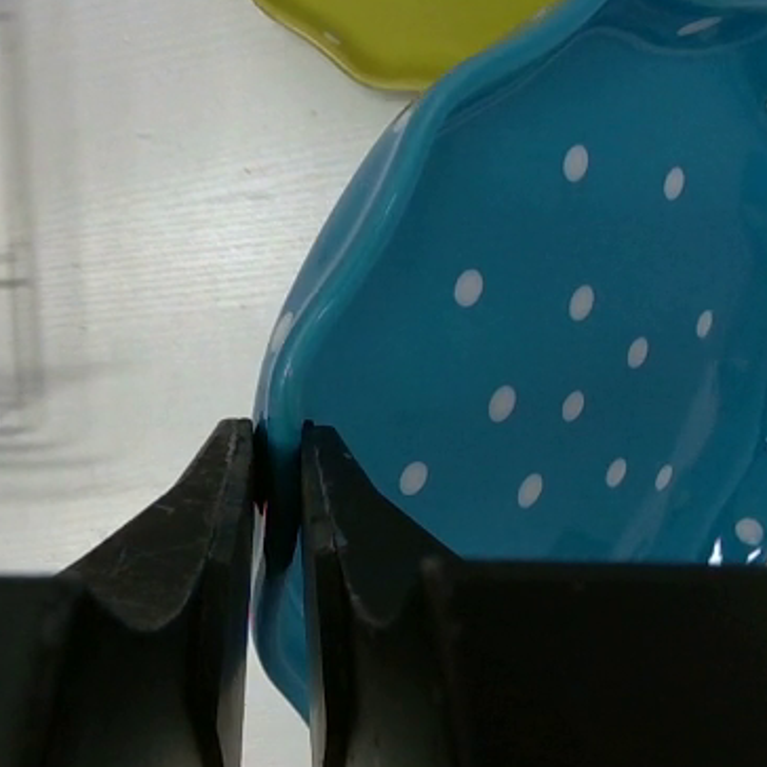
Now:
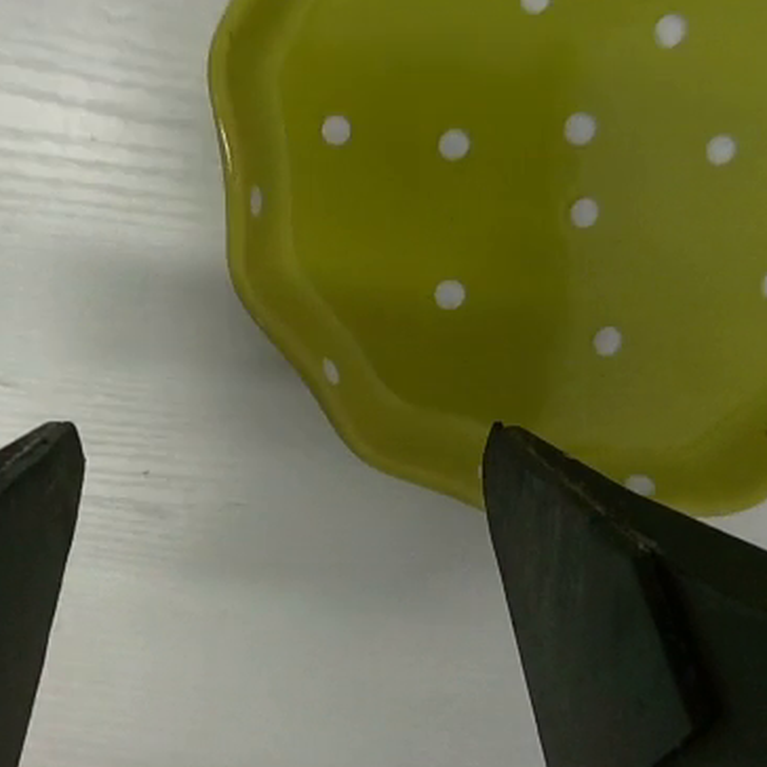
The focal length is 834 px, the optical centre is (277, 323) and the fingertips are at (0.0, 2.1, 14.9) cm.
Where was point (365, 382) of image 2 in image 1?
[358, 39]
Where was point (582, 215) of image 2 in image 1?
out of view
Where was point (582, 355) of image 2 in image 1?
out of view
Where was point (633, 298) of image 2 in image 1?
out of view
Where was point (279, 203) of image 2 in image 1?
out of view
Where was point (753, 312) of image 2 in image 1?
out of view
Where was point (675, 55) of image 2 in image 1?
out of view
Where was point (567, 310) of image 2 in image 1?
out of view
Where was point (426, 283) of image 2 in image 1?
out of view
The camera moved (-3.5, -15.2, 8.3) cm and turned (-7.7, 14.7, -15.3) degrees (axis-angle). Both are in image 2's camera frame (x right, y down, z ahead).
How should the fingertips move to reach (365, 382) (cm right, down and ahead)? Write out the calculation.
Same point in image 1: (358, 39)
Lens distortion: small
Without the rotation = (358, 39) rotated by (7.7, -14.7, 15.3) degrees = (236, -86)
Parallax in y = -86 - 382 = -468 px
Pixels from centre = -86 - 323 = -409 px
Depth = (focal length × move down - pixels from centre × move ahead) / parallax = (834 × (-15.2) - (-409) × 8.3) / (-468) = (-12676.8 - (-3394.7)) / (-468) = -9282.1 / (-468) = 19.8 cm
Right of the camera = (x - centre x) × depth / focal length = (365 - 277) × 19.8 / 834 = 2.1 cm
Down from the camera = (y - centre y) × depth / focal length = (382 - 323) × 19.8 / 834 = 1.4 cm
Offset = (right, down, depth) - fingertips = (2.1, 1.4, 19.8) - (0.0, 2.1, 14.9) = (2.1, -0.7, 4.9) cm
Would the fingertips close on that exact spot? no
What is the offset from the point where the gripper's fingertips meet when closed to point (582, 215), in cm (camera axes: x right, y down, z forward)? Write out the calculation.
Same point in image 1: out of view, so can't triangulate
Depth ≈ 20.3 cm
Right of the camera = (x - centre x) × depth / focal length = (582 - 277) × 20.3 / 834 = 7.4 cm
Down from the camera = (y - centre y) × depth / focal length = (215 - 323) × 20.3 / 834 = -2.6 cm
Offset = (right, down, depth) - fingertips = (7.4, -2.6, 20.3) - (0.0, 2.1, 14.9) = (7.4, -4.7, 5.4) cm
Would the fingertips close on that exact spot? no
